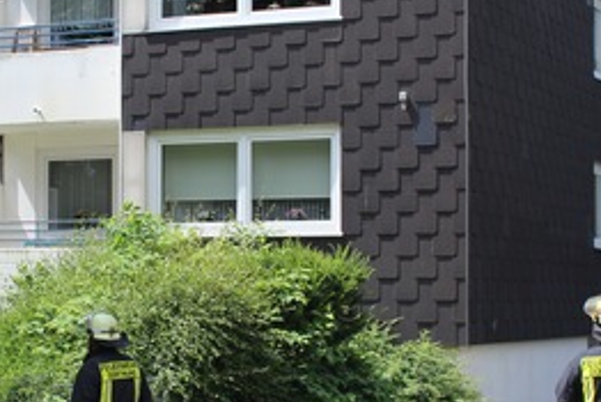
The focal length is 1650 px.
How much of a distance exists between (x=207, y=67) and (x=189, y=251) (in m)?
5.17

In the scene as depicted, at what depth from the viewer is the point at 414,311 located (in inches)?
805

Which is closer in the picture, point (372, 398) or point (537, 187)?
point (372, 398)

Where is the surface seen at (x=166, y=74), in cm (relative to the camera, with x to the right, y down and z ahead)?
(-179, -169, 2205)

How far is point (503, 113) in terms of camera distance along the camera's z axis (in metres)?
21.8

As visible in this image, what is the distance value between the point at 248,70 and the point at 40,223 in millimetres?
5337

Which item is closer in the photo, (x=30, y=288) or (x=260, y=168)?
(x=30, y=288)

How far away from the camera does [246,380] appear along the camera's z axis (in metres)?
15.9

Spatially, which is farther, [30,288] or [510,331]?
[510,331]

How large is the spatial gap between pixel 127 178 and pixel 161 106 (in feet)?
3.56

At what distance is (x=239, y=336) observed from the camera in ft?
51.4

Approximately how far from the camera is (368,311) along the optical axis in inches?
771

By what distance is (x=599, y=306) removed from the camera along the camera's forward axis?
36.8 feet

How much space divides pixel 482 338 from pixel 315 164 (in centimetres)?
311

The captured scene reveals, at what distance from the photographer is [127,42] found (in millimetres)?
22288

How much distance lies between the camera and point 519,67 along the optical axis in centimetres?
2253

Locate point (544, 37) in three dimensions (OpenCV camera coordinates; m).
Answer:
(3.42, -2.29, 23.66)

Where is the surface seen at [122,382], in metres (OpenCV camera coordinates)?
(-1.24, 1.27, 11.53)

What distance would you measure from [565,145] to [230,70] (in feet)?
18.3

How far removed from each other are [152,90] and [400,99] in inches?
137

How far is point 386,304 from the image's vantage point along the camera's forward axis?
20.6 meters
